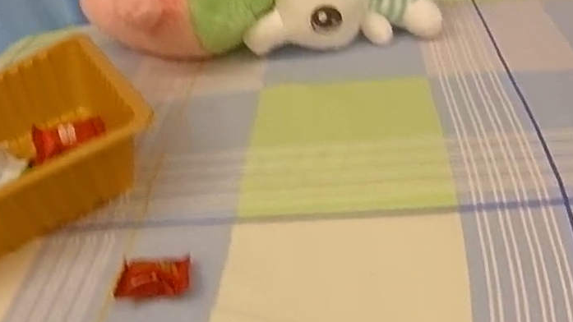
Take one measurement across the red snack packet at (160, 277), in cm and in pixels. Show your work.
Physical size ≈ 4.5 cm
Endpoints: (117, 280), (190, 275)
Apparent size = √((190 − 117)² + (280 − 275)²) = 73 px
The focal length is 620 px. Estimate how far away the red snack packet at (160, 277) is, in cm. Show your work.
Distance = focal length × physical size / apparent size = 620 × 4.5 / 73 = 38.2 cm
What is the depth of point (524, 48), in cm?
48.8
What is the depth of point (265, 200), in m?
0.422
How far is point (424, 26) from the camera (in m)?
0.529
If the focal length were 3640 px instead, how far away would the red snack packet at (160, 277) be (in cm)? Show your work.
Distance = focal length × physical size / apparent size = 3640 × 4.5 / 73 = 224.4 cm
